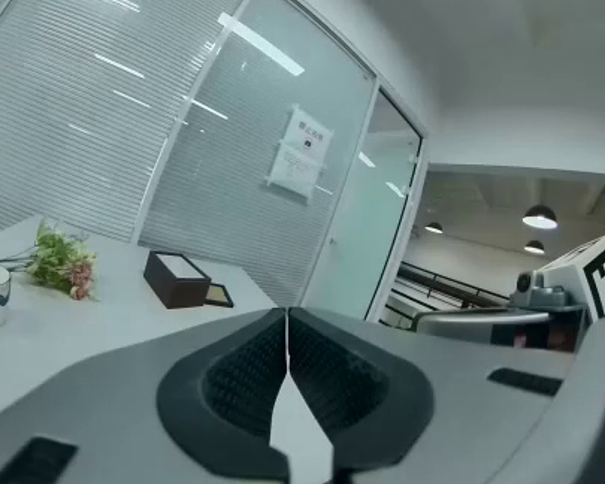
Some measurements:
Taking 60 cm as the threshold, is the point at (x=257, y=117) beyond it from the camera?
Yes.
Please identify which of the point at (x=380, y=181) and the point at (x=241, y=151) is nearest the camera.
The point at (x=241, y=151) is in front.
Estimate the distance from the camera to the point at (x=169, y=196).
That's 90.6 cm.
Give me the range from the camera to the point at (x=277, y=14).
Roughly 88.6 cm.
How much is the distance from the point at (x=241, y=151) to the point at (x=269, y=50)?
About 61.0 cm.
What's the range from the camera to the point at (x=269, y=50)?
The depth is 94.3 cm.
Find the distance between the point at (x=259, y=73) and the camera.
95.7 cm, roughly.
